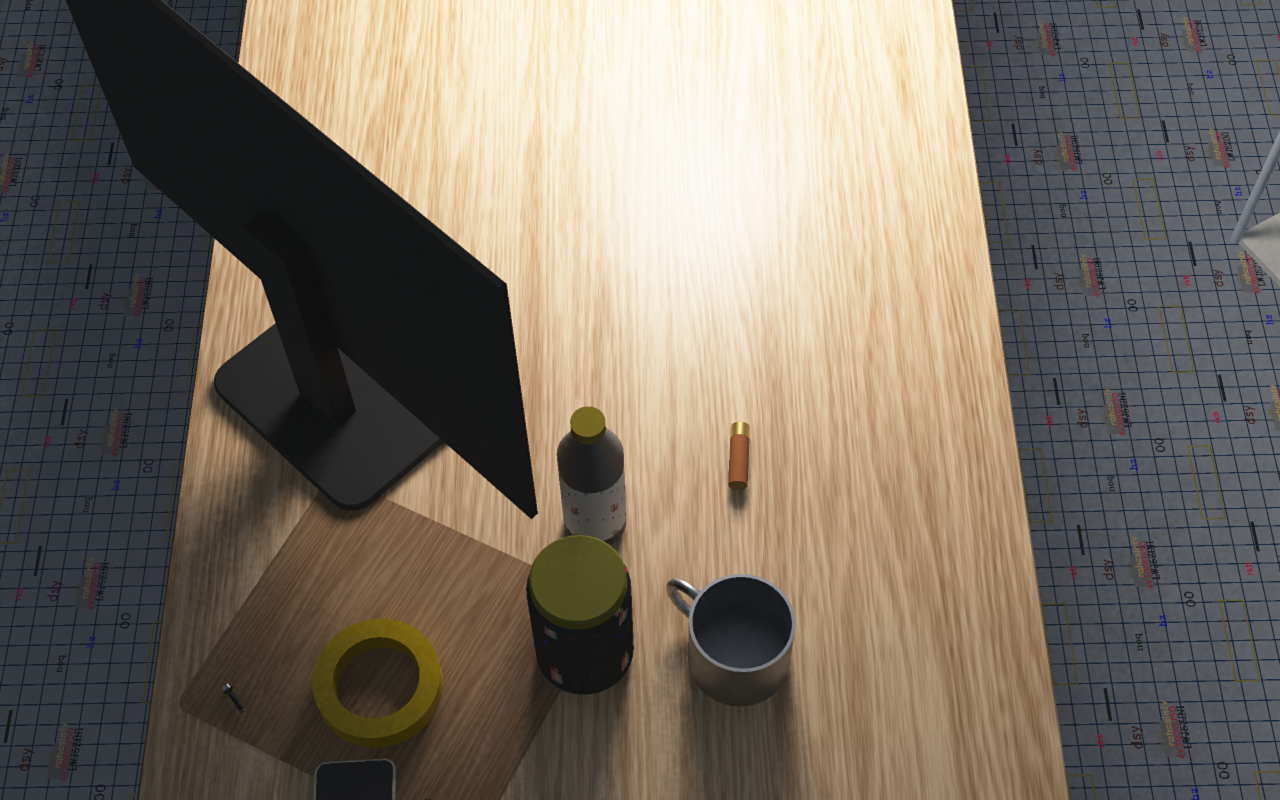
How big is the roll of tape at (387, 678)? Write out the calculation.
Physical size ≈ 11.0 cm
Edges: (319, 708), (437, 657)
Apparent size = √((437 - 319)² + (708 - 657)²) = 129 px
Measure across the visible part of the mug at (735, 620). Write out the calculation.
Physical size ≈ 11.3 cm
Edges: (723, 577), (759, 702)
Apparent size = √((759 - 723)² + (702 - 577)²) = 130 px
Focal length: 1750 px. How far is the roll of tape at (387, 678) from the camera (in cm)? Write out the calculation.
Depth = focal length · physical size / apparent size = 1750 · 11.0 / 129 = 149.2 cm
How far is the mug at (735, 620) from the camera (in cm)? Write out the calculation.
Depth = focal length · physical size / apparent size = 1750 · 11.3 / 130 = 152.1 cm
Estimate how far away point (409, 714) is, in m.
1.519
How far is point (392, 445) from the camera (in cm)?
167.4
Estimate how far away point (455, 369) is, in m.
1.396
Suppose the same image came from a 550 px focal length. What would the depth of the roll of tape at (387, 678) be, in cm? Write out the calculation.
Depth = focal length · physical size / apparent size = 550 · 11.0 / 129 = 46.9 cm
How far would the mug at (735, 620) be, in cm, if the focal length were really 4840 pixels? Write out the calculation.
Depth = focal length · physical size / apparent size = 4840 · 11.3 / 130 = 420.7 cm
